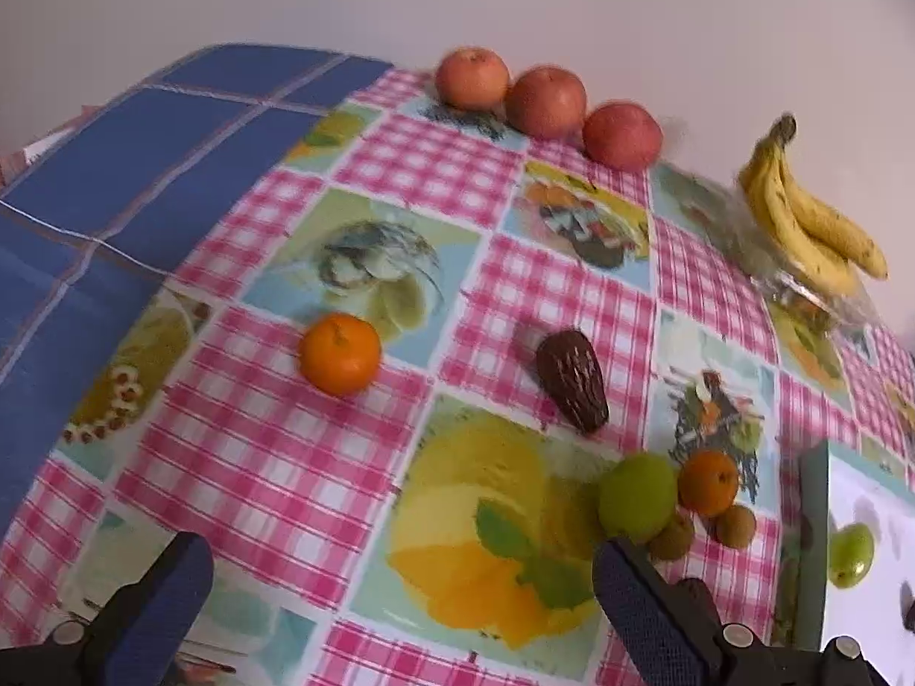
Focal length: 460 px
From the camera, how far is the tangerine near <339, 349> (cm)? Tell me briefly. From the viewpoint of this photo, the tangerine near <339, 349> is 20.2 cm away.
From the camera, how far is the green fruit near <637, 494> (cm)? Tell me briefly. From the viewpoint of this photo, the green fruit near <637, 494> is 18.1 cm away.
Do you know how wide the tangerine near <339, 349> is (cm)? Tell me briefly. Edge to edge, the tangerine near <339, 349> spans 3.8 cm.
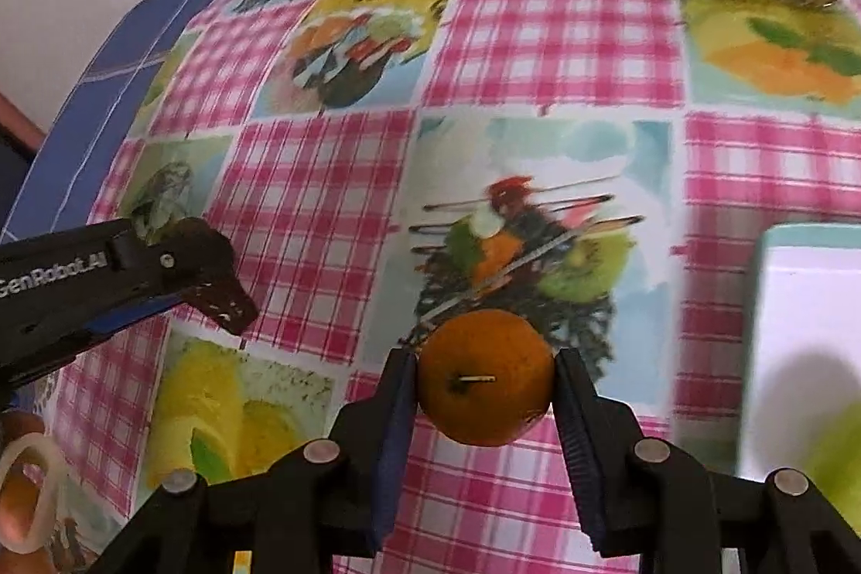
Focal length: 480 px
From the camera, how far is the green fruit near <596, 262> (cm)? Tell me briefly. From the viewpoint of this photo, the green fruit near <596, 262> is 17.4 cm away.
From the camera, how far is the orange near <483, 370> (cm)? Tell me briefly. From the viewpoint of this photo, the orange near <483, 370> is 10.5 cm away.
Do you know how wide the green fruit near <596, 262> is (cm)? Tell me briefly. Edge to edge, the green fruit near <596, 262> spans 2.2 cm.
